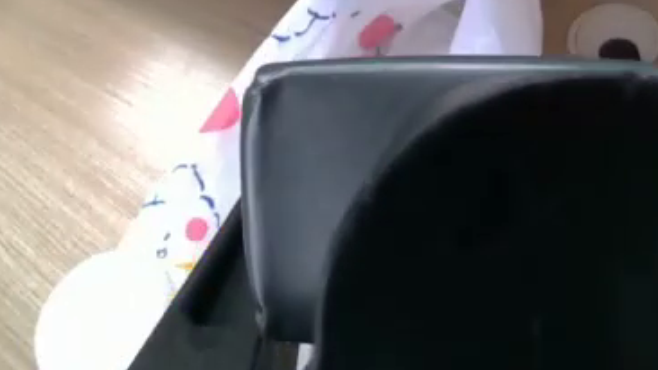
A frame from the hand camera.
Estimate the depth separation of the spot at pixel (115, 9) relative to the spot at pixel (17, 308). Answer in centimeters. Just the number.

12.6

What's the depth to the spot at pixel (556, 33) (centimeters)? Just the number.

39.6

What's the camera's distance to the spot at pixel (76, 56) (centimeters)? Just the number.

51.6

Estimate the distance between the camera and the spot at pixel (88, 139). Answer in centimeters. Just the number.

46.5

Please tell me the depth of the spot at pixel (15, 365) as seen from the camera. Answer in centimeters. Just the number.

38.8

